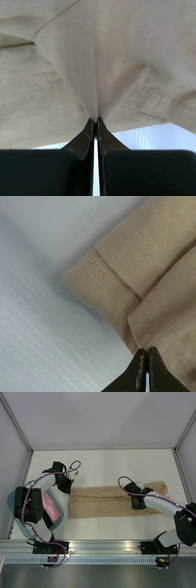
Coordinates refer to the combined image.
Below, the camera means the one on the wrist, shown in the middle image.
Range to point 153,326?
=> About 0.17 m
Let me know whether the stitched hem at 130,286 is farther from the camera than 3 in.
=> Yes
